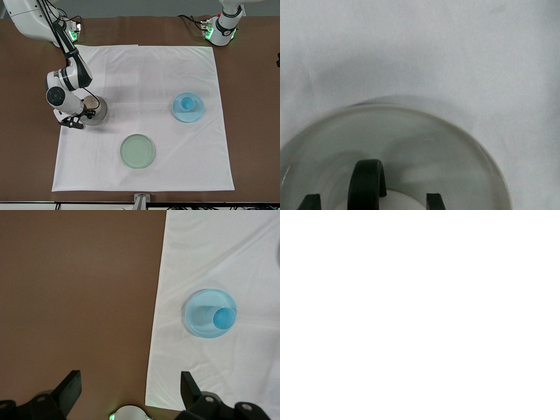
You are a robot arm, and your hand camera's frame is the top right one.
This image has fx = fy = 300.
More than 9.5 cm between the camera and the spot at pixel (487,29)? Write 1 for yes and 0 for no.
1

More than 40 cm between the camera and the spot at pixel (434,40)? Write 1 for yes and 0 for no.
0

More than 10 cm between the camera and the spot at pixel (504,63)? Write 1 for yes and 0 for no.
1

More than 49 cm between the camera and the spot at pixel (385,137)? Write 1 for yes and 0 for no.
0

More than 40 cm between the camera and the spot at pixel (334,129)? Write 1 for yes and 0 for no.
0

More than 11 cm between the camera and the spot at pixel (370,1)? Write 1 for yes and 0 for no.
1

